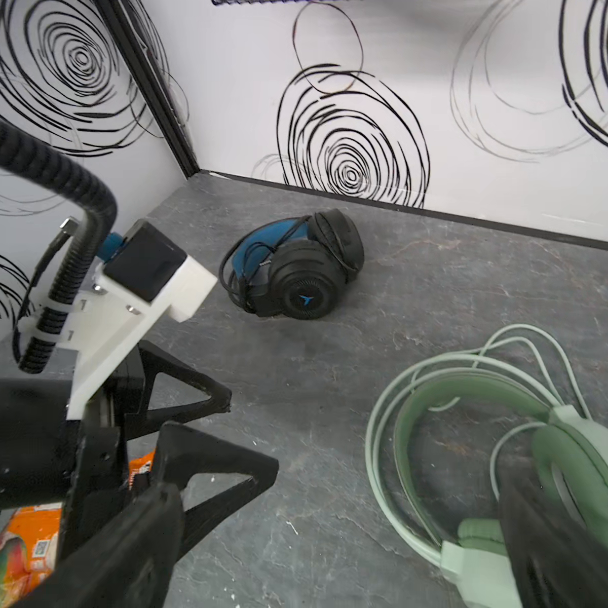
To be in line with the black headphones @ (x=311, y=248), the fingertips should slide 3.0 cm to the left.
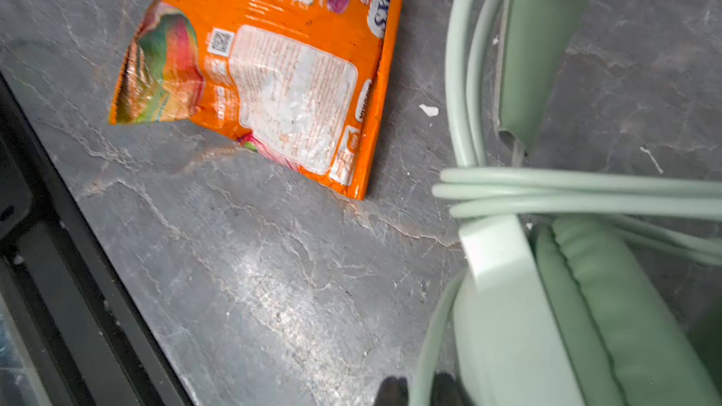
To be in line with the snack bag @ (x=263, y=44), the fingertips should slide 7.2 cm to the left.
